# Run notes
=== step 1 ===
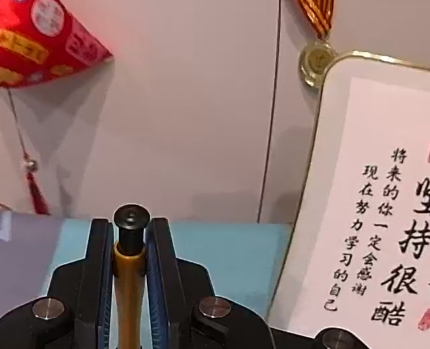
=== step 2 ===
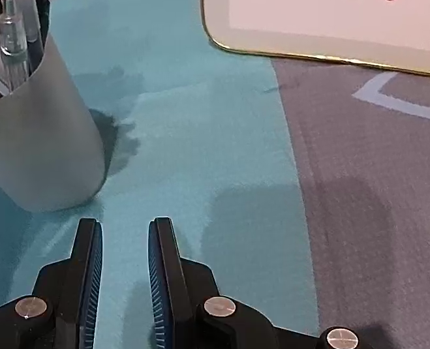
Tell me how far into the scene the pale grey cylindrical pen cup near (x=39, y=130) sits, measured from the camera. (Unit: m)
0.180m
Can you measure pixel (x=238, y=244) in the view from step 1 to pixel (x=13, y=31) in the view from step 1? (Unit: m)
0.337m
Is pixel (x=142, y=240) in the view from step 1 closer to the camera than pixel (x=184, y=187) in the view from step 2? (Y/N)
Y
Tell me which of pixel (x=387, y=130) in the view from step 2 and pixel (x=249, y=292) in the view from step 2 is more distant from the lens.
pixel (x=387, y=130) in the view from step 2
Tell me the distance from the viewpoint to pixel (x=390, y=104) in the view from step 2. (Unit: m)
0.242m
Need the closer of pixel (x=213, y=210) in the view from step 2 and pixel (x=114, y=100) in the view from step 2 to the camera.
pixel (x=213, y=210) in the view from step 2
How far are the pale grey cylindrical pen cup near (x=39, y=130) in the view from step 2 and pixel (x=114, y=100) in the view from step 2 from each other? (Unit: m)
0.106m
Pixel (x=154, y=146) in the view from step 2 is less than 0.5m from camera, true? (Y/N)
Y
